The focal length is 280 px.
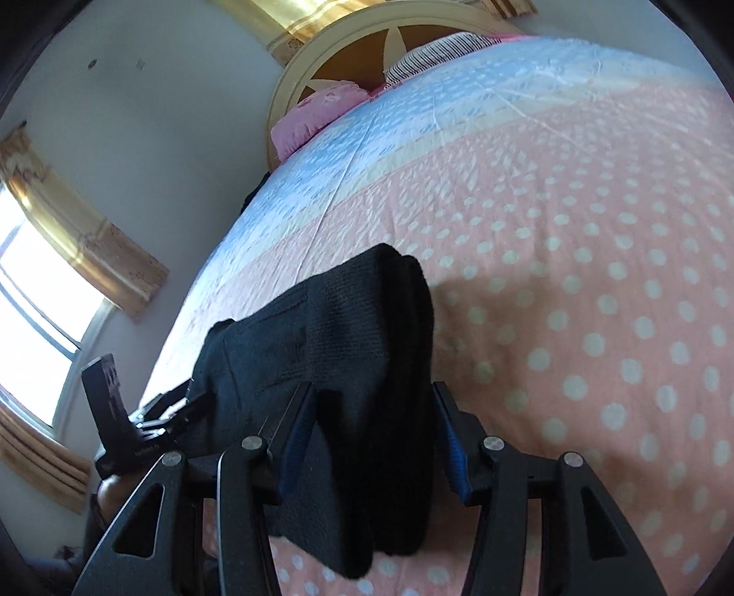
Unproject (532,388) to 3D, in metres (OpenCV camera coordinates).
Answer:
(0.064, 0.029, 0.096)

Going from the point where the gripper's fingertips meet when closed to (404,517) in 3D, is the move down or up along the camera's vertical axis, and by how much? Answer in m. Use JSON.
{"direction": "down", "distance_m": 0.044}

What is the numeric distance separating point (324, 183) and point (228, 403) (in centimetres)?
40.1

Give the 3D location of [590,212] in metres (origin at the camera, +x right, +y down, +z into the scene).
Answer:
(0.122, -0.057, 0.114)

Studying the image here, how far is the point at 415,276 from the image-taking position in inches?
4.98

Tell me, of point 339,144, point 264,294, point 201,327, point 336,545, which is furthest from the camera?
point 339,144

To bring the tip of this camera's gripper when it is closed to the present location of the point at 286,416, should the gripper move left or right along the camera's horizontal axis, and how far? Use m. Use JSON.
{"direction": "left", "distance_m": 0.030}

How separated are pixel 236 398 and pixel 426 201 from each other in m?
0.223

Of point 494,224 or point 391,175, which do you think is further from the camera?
point 391,175

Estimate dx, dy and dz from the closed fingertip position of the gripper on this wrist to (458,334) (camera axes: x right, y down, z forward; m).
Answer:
(0.041, -0.027, 0.002)

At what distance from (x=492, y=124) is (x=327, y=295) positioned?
279 millimetres

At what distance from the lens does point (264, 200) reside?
0.820m

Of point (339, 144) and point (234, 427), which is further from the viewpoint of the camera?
point (339, 144)

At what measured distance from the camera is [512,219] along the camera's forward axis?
151 mm

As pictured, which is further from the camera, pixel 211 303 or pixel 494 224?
pixel 211 303

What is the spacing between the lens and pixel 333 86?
1.089 m

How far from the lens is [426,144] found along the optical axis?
30.2cm

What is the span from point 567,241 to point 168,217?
203.5cm

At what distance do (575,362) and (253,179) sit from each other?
226.7cm

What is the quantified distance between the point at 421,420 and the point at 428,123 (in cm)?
42.1

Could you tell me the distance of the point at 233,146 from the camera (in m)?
1.618

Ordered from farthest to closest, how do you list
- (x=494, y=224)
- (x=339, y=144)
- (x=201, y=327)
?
1. (x=339, y=144)
2. (x=201, y=327)
3. (x=494, y=224)

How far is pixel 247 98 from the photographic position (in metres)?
1.331

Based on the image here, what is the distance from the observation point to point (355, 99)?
3.378ft

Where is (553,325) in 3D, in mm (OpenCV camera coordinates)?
(78, 5, 102)

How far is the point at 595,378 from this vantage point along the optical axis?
0.080m

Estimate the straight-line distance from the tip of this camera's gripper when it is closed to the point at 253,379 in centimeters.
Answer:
9.8
